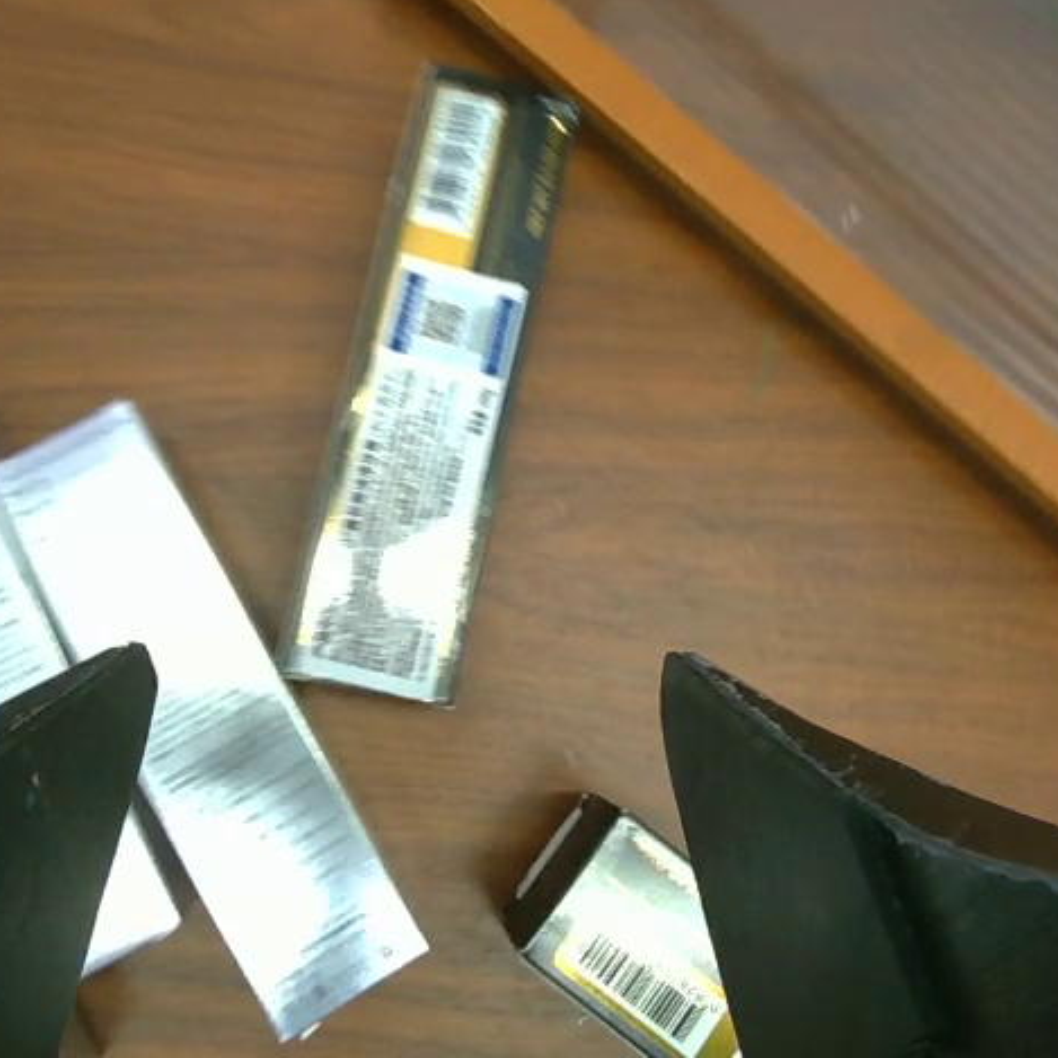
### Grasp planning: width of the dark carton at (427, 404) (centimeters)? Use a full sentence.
The dark carton at (427, 404) is approximately 4.7 cm in width.

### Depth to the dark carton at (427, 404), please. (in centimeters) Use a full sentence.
The dark carton at (427, 404) sits 24.5 cm from the camera.

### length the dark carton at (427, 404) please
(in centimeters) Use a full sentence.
The estimate for the length of the dark carton at (427, 404) is 17.9 cm.

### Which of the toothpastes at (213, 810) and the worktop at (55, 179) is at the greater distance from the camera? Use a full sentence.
In this photo, of the toothpastes at (213, 810) and the worktop at (55, 179), the more distant one is the worktop.

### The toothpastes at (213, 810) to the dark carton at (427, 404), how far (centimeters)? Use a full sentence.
The distance separating the toothpastes at (213, 810) and the dark carton at (427, 404) is roughly 12.1 cm.

